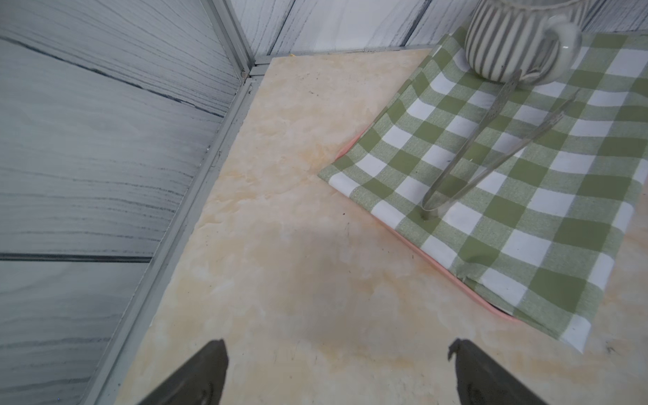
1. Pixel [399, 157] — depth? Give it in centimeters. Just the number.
24.4
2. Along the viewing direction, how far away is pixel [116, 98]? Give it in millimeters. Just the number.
277
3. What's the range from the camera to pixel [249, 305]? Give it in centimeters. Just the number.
20.7
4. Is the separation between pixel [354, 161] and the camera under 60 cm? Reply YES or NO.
YES
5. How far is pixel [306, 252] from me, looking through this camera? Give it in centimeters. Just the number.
22.0
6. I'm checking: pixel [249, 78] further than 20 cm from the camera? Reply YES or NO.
YES
